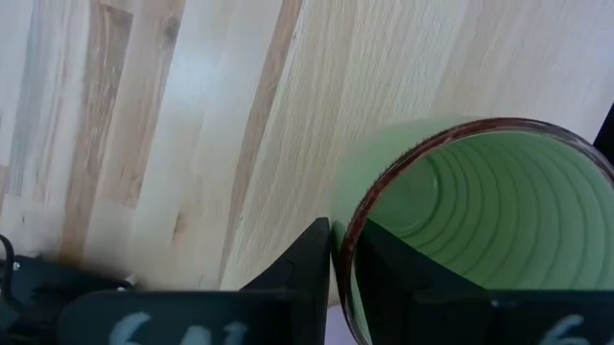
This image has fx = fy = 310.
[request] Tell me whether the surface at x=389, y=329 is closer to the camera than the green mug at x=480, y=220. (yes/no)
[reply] yes
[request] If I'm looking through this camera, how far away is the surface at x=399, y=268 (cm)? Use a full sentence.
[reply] From the lens, the surface at x=399, y=268 is about 6.8 cm away.
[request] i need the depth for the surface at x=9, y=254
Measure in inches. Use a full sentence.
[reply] Measured from the camera, the surface at x=9, y=254 is 13.0 in away.
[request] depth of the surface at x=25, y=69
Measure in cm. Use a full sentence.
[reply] The camera sees the surface at x=25, y=69 at a depth of 30.2 cm.
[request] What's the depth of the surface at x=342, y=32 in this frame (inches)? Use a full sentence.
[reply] The estimated depth of the surface at x=342, y=32 from the camera is 10.3 in.
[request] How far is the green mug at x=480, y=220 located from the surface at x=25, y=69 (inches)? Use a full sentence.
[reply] Going straight from the green mug at x=480, y=220 to the surface at x=25, y=69 covers 16.2 in.
